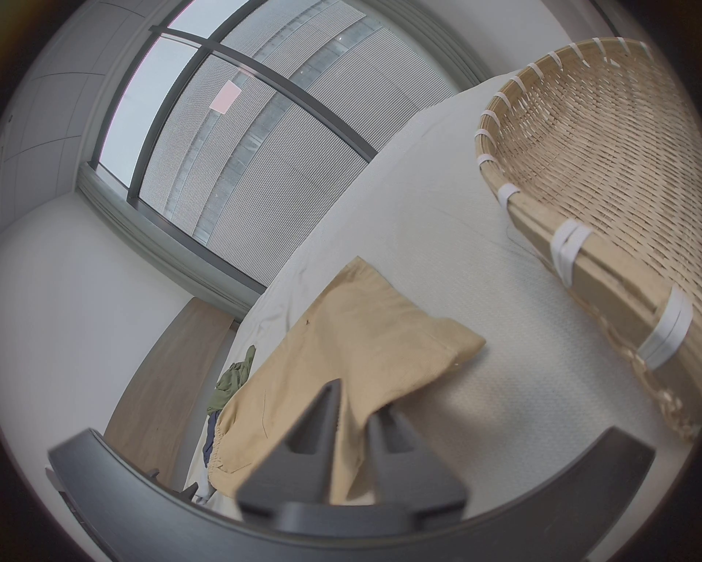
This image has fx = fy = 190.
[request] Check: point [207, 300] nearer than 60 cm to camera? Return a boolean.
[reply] false
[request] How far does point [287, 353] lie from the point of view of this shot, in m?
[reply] 0.249 m
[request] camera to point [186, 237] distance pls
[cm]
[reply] 132.9 cm
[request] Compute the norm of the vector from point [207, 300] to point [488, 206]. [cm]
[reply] 180.3 cm
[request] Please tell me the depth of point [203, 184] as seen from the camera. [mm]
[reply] 1171 mm
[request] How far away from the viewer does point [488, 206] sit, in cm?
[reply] 14.4 cm
